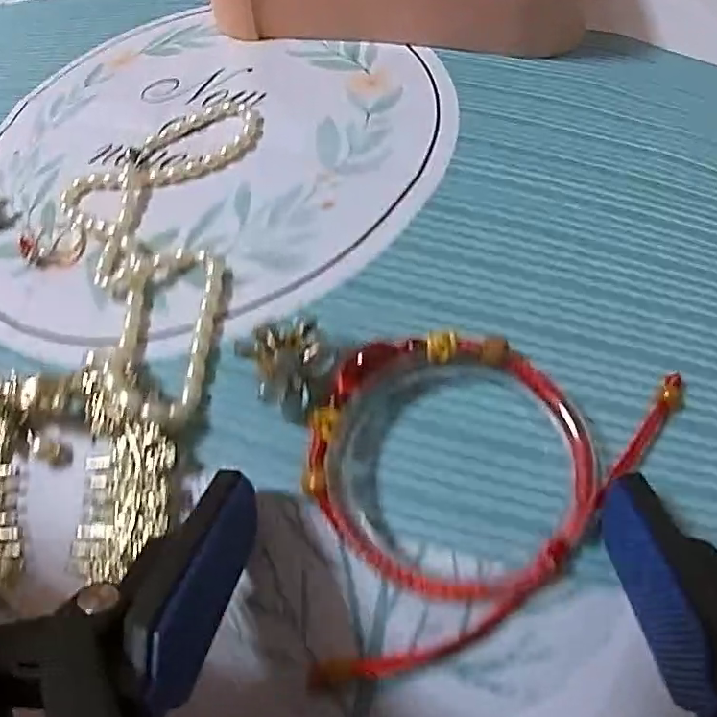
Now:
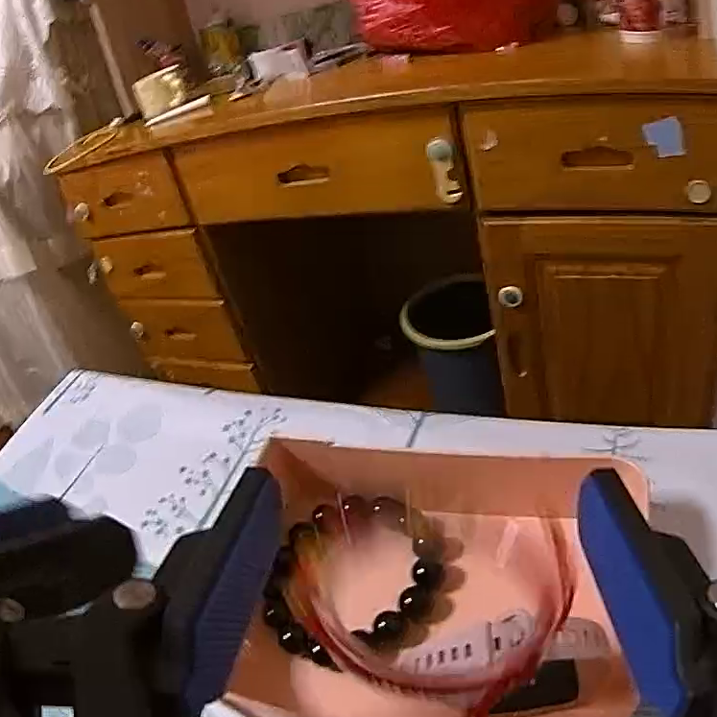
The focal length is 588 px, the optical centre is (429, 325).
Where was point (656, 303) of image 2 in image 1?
hidden
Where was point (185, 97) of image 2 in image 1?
out of view
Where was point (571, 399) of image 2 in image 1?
hidden
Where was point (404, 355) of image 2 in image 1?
hidden
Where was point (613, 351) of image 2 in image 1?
hidden
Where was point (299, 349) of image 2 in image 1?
hidden
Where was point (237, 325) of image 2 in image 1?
hidden
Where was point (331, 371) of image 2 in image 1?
hidden
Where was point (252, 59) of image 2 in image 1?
out of view
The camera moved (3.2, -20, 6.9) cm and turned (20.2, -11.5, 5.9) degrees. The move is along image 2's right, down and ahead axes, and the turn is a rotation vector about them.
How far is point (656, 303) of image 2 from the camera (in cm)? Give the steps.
Same point in image 1: hidden, so can't triangulate
Depth by eye ≈ 77.2 cm
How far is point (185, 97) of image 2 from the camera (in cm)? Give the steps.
Same point in image 1: out of view, so can't triangulate
Depth by eye ≈ 94.5 cm
